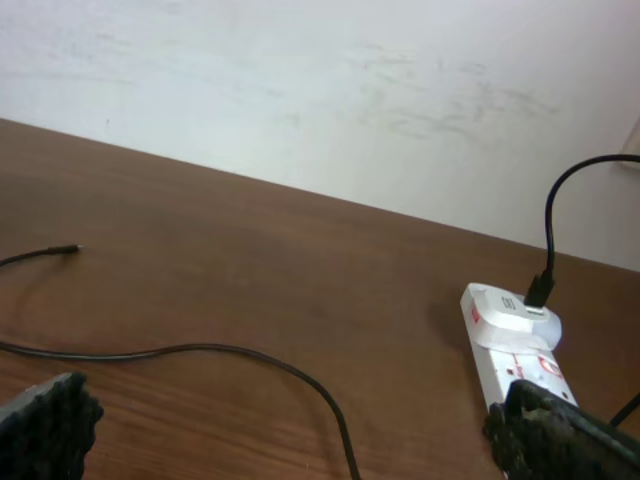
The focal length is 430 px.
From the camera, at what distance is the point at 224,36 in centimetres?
54.5

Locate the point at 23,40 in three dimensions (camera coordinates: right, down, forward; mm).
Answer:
(-405, -273, 565)

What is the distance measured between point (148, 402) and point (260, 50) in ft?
1.458

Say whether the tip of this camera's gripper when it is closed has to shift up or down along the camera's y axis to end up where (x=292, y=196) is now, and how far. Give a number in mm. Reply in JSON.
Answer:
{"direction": "up", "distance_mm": 95}

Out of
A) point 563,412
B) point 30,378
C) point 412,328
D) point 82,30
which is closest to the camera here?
point 563,412

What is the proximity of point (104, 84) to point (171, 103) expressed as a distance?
0.097 metres

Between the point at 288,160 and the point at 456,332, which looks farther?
the point at 288,160

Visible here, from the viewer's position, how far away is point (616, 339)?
0.475 m

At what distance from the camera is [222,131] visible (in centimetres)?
60.1

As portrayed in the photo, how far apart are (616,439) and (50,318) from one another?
1.159 feet

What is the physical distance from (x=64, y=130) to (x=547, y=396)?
70.9cm

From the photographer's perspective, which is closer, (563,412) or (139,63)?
(563,412)

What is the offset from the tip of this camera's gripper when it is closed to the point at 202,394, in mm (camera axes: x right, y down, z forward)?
(-76, 70, 196)

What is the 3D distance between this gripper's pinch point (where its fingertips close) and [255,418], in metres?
0.210

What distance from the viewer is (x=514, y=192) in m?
0.607

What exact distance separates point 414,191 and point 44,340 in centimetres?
48.0

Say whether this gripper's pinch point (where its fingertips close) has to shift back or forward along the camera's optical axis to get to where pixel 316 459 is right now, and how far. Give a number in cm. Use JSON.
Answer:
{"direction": "forward", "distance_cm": 17.4}

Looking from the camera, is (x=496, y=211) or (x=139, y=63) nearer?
(x=139, y=63)

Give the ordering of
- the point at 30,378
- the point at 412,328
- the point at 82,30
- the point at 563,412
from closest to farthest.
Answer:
the point at 563,412, the point at 30,378, the point at 412,328, the point at 82,30

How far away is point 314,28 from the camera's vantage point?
20.97 inches

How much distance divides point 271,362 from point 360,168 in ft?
1.158

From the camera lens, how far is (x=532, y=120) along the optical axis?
1.841 feet

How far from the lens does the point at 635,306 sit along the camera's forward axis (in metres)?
0.550

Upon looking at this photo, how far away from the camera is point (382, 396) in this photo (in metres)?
0.326

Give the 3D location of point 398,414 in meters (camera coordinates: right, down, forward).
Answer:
(0.056, 0.126, 0.316)

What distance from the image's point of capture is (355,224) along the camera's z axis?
1.872 feet

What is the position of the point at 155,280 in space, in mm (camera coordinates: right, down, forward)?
(-148, 36, 382)
